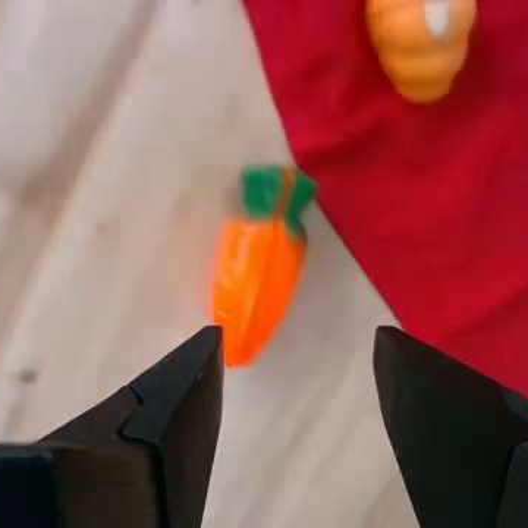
1. How wide must the gripper open to fit around the orange carrot?
1.5 inches
2. Length of the orange carrot (longest side)?
3.5 inches
